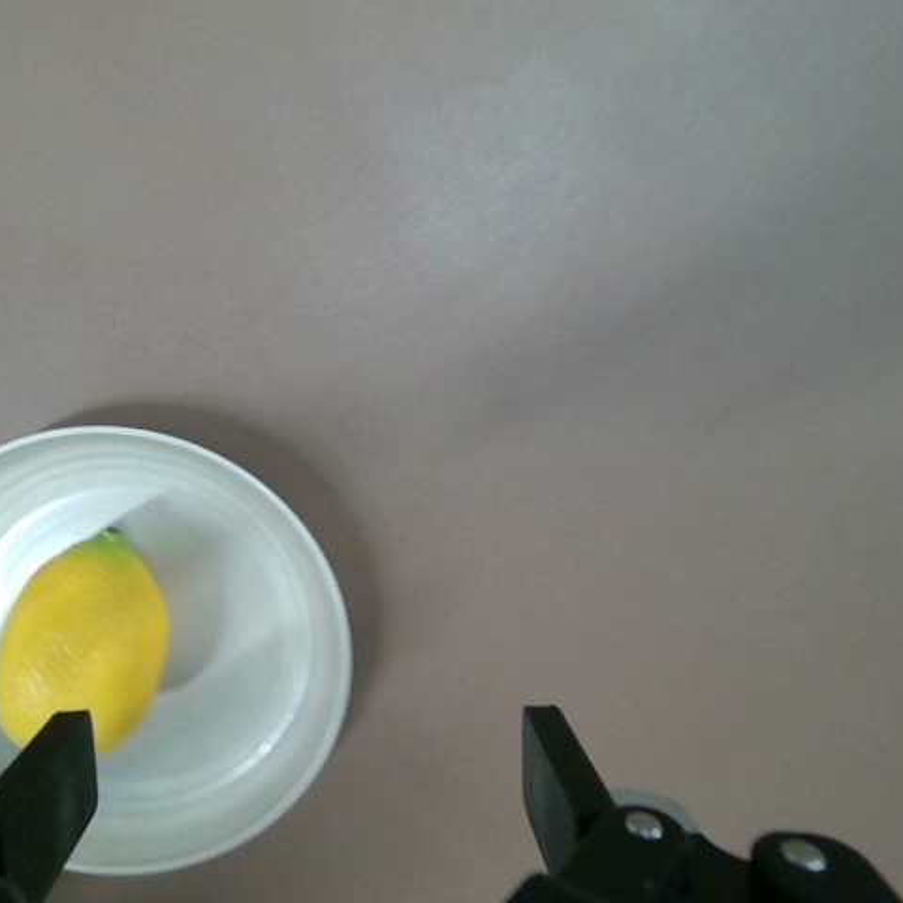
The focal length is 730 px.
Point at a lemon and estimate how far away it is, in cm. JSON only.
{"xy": [83, 640], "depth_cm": 28.2}
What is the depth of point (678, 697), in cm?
34.8
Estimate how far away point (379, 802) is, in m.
0.354
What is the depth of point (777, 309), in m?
0.317
